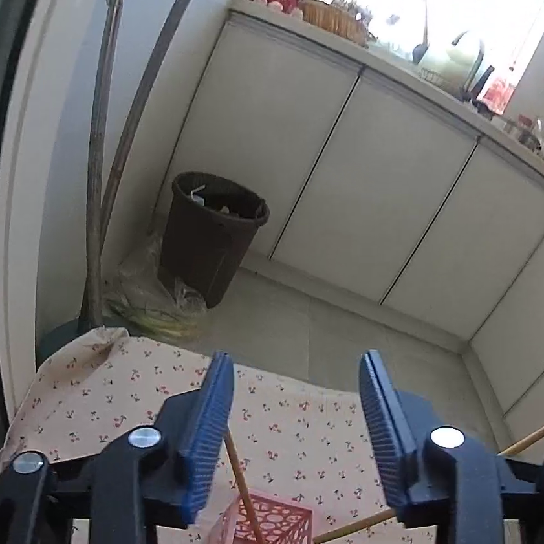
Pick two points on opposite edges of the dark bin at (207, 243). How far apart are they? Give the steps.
Actual size ≈ 21.0 cm
Opposite edges: (168, 219), (243, 255)
Size in the image = √((243 − 168)² + (255 − 219)²) = 83 px
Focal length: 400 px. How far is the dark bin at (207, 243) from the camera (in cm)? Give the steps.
Depth = focal length × actual size / size in the image = 400 × 21.0 / 83 = 101.2 cm
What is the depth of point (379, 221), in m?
1.196
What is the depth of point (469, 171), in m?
1.108
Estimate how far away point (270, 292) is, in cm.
127.8
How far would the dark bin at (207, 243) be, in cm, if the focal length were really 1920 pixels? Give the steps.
Depth = focal length × actual size / size in the image = 1920 × 21.0 / 83 = 485.8 cm
